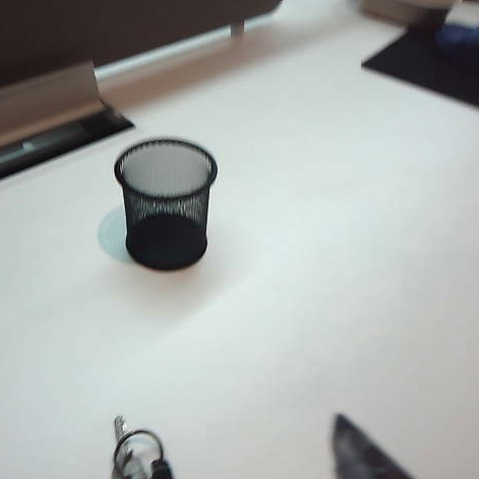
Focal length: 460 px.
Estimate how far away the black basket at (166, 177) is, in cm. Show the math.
Actual span ≈ 12.3 cm
Edge pixels: (165, 139), (165, 268)
Span in the image = 268 − 139 = 129 px
Distance from the camera = focal length × actual span ÷ span in the image = 460 × 12.3 ÷ 129 = 43.9 cm
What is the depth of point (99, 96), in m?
0.662
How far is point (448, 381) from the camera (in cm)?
37.6
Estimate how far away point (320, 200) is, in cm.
52.7
